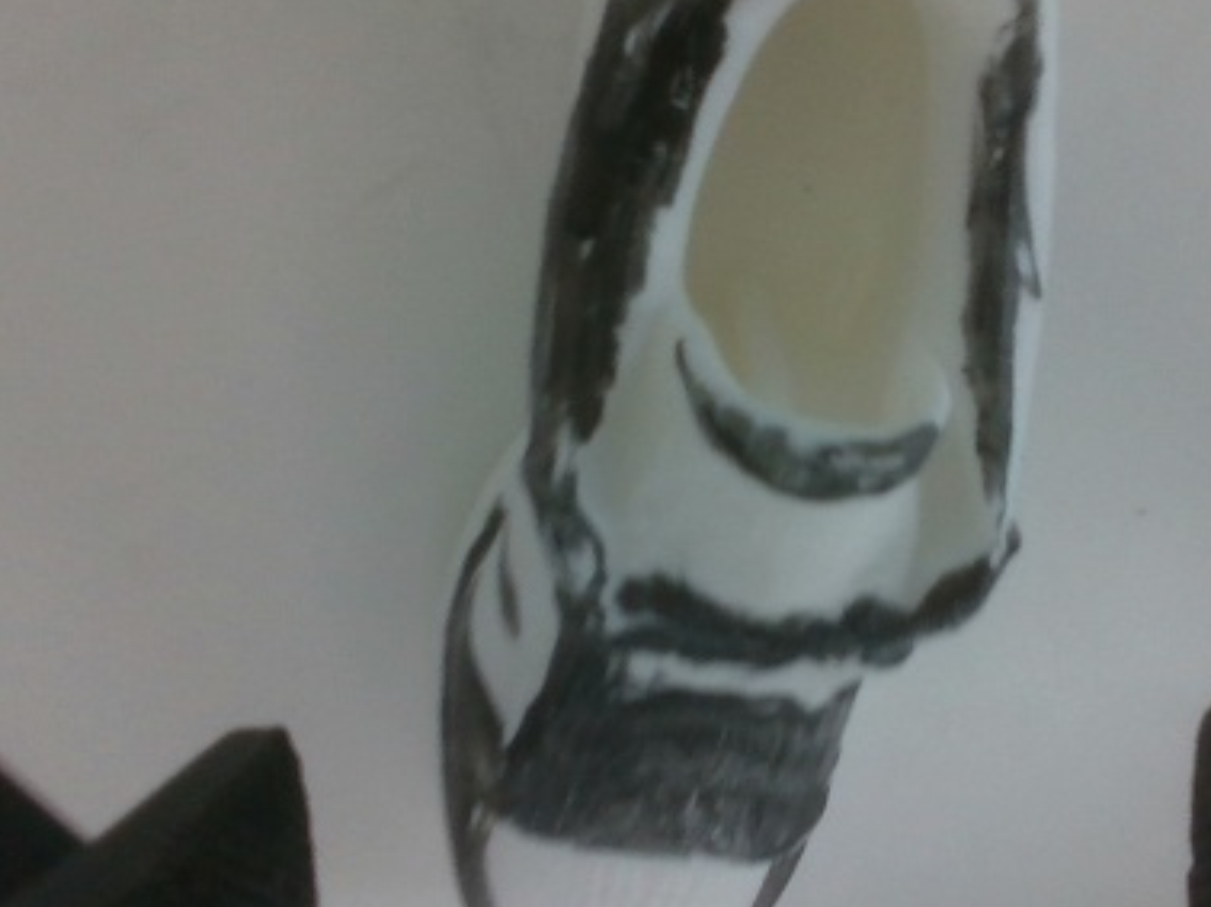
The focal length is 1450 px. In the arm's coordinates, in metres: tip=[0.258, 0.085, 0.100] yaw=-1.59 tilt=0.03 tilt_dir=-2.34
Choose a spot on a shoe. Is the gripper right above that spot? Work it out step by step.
Shoe: pixel (764, 431)
Going straight down, the gripper lands at: (767, 735)
Gap right in the picture ≈ 0.000 m
Gap up in the picture ≈ 0.032 m
Picture right, in the arm's axes = (cos(yaw), sin(yaw)) = (cos(-1.59), sin(-1.59)) = (-0.019, -1.000)
Picture up, in the arm's axes = (-sin(yaw), cos(yaw)) = (1.000, -0.019)
Move = gap right × picture right + gap up × picture up = 0.000 × (-0.019, -1.000) + 0.032 × (1.000, -0.019) = (0.032, -0.001) m
New position = tip + move = (0.258, 0.085) + (0.032, -0.001) = (0.290, 0.084) m
Distance to move = √(0.032² + (-0.001)²) = 0.032 m
Lined up (within 0.02 m)? 0.032 ≥ 0.02, so no
